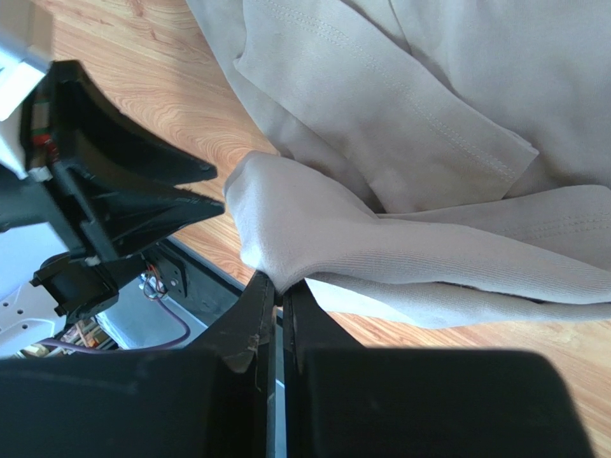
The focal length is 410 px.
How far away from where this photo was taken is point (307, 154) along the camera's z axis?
28.7cm

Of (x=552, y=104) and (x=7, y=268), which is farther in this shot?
(x=7, y=268)

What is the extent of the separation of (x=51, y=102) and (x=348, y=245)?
17.8 centimetres

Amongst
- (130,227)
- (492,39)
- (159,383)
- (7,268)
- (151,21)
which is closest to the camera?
(159,383)

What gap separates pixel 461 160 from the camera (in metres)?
0.236

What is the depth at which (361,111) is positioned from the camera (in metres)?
0.255

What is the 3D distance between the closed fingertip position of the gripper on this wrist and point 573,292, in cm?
11.8

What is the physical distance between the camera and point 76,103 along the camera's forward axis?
226 millimetres

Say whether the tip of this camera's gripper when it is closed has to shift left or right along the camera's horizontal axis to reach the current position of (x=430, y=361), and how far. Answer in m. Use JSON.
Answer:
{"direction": "right", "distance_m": 0.019}

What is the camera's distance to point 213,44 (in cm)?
29.0

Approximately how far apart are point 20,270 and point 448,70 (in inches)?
34.20

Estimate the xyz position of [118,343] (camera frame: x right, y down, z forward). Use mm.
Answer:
(-503, 307, 1072)

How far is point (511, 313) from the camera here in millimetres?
179

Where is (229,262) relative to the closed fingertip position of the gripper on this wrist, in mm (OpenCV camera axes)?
(-80, 22, 324)

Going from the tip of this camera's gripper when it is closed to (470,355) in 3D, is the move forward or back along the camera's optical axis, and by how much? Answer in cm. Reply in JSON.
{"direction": "back", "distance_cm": 11.4}

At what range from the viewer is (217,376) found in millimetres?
37

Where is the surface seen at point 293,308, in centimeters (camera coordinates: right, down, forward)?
(-0.3, 2.0, 10.2)

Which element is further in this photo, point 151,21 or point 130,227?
point 151,21

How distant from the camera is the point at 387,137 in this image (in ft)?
0.836

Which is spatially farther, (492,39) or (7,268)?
(7,268)

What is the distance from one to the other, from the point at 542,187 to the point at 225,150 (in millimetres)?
249

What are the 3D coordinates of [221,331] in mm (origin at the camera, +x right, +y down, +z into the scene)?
(-18, 22, 88)

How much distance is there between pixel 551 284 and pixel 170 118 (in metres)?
0.345

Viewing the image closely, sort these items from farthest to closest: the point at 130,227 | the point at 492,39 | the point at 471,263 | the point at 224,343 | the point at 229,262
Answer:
the point at 229,262
the point at 130,227
the point at 492,39
the point at 471,263
the point at 224,343

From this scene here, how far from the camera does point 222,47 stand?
0.934 ft

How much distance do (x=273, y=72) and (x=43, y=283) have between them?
0.405 meters

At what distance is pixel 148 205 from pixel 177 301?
0.413 m
